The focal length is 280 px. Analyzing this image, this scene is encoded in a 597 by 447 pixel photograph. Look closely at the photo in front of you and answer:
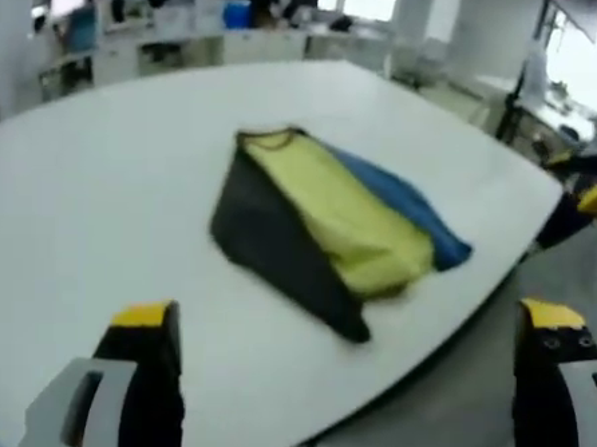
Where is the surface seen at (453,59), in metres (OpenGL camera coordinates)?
(2.625, 2.829, -3.806)

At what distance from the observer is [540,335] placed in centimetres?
6.4

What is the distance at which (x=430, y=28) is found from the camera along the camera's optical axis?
10.280ft

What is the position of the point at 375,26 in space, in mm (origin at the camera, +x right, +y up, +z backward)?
(799, 2214, -2560)

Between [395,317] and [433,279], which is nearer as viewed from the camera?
[395,317]

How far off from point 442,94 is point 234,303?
453.4cm

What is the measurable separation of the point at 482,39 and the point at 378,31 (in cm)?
243.5

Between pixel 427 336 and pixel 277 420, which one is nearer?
pixel 277 420

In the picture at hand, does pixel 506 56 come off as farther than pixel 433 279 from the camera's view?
Yes

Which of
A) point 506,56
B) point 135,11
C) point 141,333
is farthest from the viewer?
point 135,11

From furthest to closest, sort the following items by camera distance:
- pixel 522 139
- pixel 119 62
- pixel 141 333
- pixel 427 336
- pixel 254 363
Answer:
1. pixel 522 139
2. pixel 119 62
3. pixel 427 336
4. pixel 254 363
5. pixel 141 333

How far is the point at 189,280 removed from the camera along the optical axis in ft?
1.090

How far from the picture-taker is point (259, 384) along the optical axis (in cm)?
25.0

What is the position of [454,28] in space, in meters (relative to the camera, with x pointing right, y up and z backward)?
(2.477, 3.182, -3.342)

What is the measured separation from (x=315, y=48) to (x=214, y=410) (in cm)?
295.6

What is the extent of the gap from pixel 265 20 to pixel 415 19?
8.741 feet

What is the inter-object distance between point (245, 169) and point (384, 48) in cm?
249.5

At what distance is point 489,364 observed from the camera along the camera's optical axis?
26.3 cm

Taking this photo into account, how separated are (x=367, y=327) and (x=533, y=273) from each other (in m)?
0.307

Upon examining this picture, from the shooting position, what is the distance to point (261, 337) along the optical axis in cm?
29.0

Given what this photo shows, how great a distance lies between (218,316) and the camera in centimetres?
30.2

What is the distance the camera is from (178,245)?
0.369 m

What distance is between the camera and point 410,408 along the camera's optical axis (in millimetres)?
238
